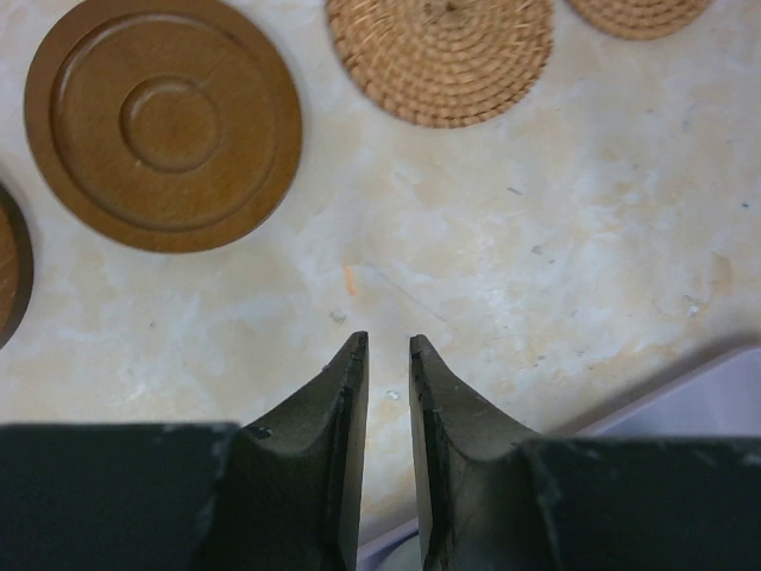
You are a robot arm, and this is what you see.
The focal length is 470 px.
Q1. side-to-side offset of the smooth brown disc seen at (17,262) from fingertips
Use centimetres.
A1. 15.2 cm left.

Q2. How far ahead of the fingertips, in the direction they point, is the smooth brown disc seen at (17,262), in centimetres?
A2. 4.5 cm.

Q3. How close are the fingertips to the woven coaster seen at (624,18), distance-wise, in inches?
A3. 8.0 in.

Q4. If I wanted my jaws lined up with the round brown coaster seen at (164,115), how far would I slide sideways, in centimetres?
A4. 9.5 cm left.

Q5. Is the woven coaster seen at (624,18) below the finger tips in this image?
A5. No.

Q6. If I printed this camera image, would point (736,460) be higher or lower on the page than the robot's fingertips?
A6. Lower.

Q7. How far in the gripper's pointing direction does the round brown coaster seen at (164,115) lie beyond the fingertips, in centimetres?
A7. 9.7 cm.

